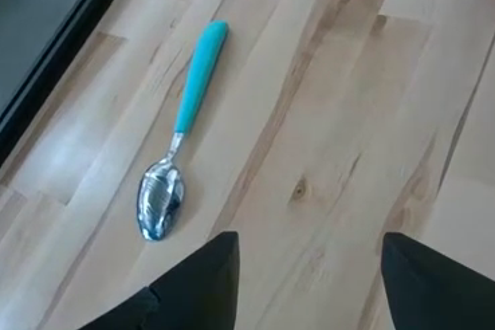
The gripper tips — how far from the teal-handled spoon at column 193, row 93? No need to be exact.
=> About 26 cm
